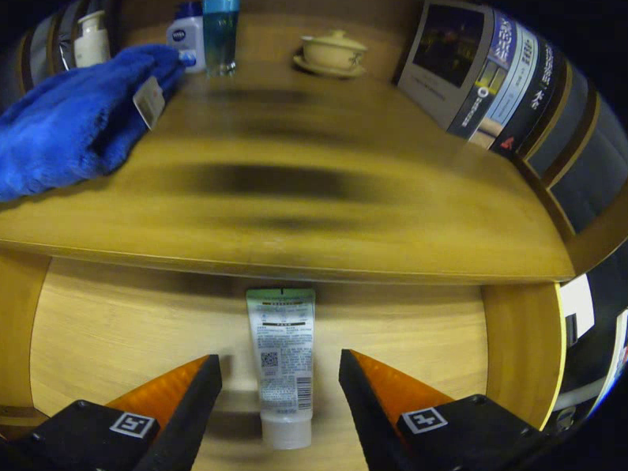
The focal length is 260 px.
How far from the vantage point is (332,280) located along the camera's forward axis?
0.10 meters

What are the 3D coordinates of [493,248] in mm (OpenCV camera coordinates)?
(108, 5, 127)

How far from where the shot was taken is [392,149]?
0.16 metres

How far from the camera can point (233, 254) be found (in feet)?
0.31

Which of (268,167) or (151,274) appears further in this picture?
(151,274)

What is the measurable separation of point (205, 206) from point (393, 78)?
37.9cm

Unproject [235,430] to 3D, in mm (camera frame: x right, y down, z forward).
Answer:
(-54, 168, 135)

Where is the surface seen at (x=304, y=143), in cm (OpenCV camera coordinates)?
(-0.4, -6.4, 14.7)

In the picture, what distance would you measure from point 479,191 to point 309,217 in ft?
0.45

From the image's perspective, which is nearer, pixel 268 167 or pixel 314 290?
pixel 268 167

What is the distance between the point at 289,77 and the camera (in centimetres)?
23.8

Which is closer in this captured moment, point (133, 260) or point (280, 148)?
point (133, 260)

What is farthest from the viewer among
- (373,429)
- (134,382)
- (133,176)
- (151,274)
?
(151,274)

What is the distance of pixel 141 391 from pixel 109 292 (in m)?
0.15

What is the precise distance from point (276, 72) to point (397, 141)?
0.19 meters

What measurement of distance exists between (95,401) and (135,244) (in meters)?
0.19

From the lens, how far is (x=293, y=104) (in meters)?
0.18

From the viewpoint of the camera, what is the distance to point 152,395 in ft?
0.23

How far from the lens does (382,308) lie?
222 mm

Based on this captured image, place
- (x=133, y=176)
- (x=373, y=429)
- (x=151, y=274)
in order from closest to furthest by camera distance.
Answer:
1. (x=373, y=429)
2. (x=133, y=176)
3. (x=151, y=274)

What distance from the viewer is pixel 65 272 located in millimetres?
169

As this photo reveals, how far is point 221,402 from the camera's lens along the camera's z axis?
14.6cm
